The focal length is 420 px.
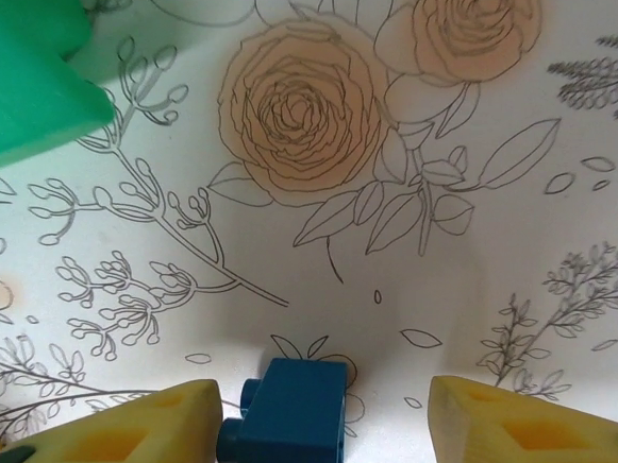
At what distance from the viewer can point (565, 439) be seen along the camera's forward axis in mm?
65

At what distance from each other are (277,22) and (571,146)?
0.228ft

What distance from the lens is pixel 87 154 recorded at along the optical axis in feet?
0.34

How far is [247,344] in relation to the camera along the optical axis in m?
0.11

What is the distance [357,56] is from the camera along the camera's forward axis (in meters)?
0.09

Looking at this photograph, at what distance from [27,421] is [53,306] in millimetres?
38

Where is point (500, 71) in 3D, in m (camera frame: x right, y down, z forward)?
(0.041, -0.034, 0.087)

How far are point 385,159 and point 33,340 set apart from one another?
0.351ft

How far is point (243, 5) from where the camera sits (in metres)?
0.09

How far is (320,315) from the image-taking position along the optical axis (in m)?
0.10

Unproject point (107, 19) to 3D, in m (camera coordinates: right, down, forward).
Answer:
(-0.046, -0.049, 0.097)

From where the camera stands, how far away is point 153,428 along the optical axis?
2.71 inches

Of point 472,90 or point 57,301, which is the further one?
point 57,301

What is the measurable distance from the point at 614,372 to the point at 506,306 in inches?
1.20

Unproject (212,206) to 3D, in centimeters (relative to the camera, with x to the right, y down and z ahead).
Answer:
(-2.3, -0.6, 10.2)

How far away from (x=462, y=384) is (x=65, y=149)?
0.11 m

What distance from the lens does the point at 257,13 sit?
9.2 cm

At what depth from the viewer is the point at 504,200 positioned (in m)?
0.09
